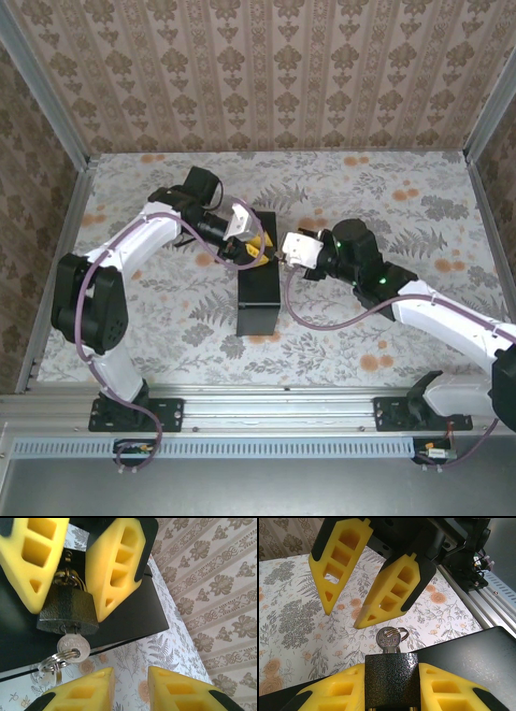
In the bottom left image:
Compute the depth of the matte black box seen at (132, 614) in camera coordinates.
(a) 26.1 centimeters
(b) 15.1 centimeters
b
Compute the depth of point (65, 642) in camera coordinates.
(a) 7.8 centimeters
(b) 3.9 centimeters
a
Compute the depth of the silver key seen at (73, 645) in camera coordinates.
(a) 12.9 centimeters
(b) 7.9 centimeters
b
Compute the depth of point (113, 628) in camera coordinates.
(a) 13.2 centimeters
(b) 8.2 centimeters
a
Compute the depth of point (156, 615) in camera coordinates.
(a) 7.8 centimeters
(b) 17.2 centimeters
b
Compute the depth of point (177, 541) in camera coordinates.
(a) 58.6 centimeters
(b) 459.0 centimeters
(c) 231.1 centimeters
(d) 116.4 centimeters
a
